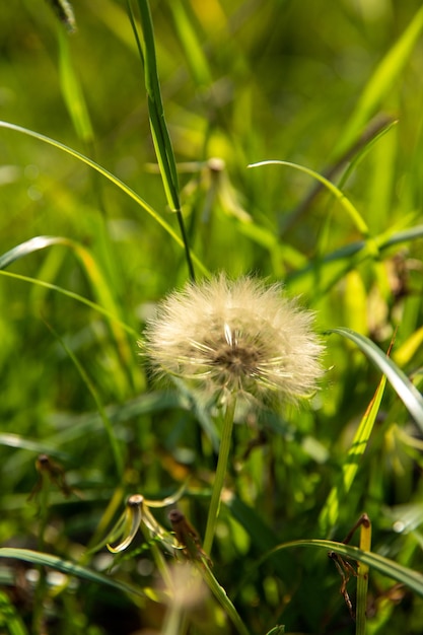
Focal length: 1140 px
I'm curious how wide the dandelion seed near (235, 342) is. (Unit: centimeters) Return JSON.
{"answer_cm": 4.2}
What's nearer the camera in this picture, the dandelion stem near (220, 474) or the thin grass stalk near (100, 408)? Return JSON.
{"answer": "dandelion stem"}
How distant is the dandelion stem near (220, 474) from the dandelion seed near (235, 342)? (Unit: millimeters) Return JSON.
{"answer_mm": 32}
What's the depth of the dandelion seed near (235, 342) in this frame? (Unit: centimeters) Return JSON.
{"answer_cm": 27.2}
